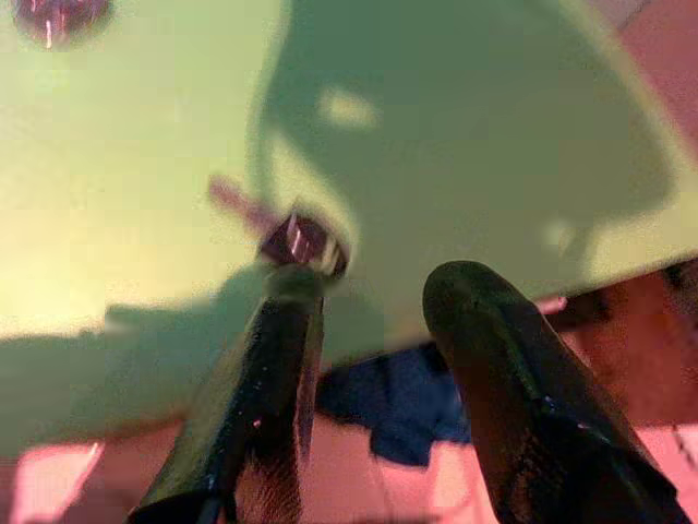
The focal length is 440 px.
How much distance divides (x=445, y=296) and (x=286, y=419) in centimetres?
4.4

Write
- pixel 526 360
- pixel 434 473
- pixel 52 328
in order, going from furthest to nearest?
1. pixel 434 473
2. pixel 52 328
3. pixel 526 360

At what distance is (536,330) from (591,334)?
852mm

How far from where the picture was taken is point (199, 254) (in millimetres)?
133

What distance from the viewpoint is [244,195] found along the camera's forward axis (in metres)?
0.140

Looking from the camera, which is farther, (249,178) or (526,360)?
(249,178)

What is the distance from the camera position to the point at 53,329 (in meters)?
0.120

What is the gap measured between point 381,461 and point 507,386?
26.19 inches

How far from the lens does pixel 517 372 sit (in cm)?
6.5

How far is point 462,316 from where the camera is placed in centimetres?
8.2

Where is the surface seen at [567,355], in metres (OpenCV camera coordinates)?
(0.034, 0.016, 0.070)

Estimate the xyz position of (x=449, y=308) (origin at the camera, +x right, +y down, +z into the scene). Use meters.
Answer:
(0.020, 0.010, 0.088)

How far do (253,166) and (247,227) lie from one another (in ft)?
0.067

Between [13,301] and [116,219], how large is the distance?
0.109 ft

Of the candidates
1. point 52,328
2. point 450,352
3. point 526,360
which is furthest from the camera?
point 52,328

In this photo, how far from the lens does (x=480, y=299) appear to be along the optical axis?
0.080 metres

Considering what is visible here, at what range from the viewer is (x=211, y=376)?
0.220 feet

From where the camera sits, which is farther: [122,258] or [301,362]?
[122,258]

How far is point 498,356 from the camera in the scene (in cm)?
6.9

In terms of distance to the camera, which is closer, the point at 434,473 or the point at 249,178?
the point at 249,178

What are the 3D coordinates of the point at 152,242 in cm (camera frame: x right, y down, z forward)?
(-5.7, -0.4, 12.6)

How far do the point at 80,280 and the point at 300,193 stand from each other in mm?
68

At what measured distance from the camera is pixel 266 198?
14.2 cm
